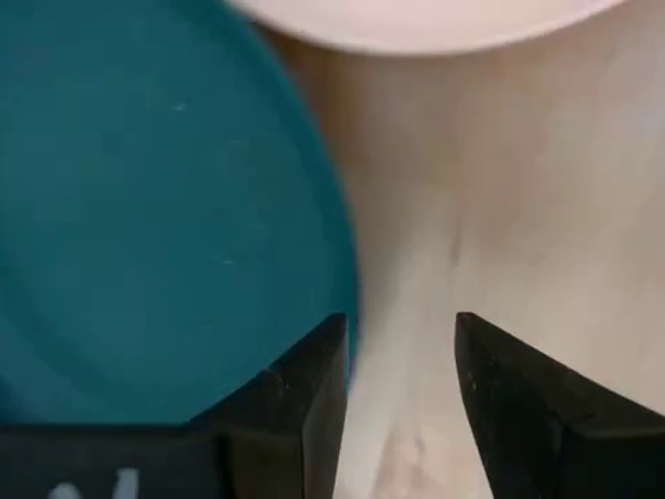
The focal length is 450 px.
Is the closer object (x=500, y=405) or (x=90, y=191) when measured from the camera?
(x=500, y=405)

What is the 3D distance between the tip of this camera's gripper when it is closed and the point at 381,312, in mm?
35

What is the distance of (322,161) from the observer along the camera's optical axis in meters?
0.123

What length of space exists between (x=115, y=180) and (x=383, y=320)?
0.091 m

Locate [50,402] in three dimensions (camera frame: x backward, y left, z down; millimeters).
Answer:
(-172, 103, 56)

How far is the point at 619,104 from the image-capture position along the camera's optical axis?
0.335ft

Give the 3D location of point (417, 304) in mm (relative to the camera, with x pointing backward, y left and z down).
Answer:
(-137, -26, 17)

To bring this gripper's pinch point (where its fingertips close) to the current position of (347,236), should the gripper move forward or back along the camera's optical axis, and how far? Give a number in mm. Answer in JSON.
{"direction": "forward", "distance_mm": 21}

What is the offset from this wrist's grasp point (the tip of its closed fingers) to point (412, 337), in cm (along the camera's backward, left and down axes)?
(-3.4, -0.7, 0.9)

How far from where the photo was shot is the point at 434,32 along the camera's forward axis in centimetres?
9.9

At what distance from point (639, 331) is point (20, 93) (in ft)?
0.614

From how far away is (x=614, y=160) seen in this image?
0.106 metres

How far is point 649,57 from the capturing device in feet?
0.318

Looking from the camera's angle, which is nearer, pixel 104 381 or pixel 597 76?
pixel 597 76

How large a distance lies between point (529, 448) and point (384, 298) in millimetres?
76

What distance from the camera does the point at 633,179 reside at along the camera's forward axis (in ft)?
0.348

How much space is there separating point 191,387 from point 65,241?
6.2 cm

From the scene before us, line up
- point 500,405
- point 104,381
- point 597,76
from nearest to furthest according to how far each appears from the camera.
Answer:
point 500,405, point 597,76, point 104,381

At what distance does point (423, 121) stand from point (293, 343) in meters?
0.077

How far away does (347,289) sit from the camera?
0.134 meters

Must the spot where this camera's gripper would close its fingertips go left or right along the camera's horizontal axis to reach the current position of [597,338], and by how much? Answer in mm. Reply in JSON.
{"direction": "right", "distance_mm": 57}

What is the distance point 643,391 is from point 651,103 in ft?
0.264

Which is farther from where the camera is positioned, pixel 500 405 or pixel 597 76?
pixel 597 76

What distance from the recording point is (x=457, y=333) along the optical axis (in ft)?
0.336

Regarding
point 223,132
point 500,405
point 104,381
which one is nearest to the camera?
point 500,405

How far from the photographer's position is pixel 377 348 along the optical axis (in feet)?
0.484

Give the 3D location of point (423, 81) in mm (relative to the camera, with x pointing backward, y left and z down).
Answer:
(-115, -24, -44)
